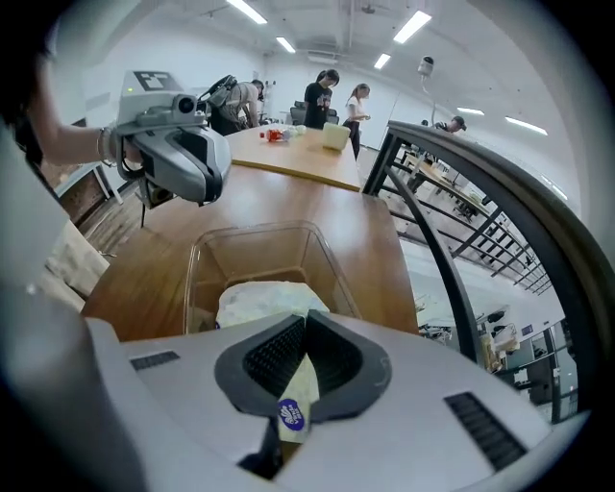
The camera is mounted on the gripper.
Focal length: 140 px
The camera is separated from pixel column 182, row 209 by 0.277 m.
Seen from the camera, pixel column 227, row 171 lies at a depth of 0.100 m.
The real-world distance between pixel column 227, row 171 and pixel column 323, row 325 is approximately 0.133 m.
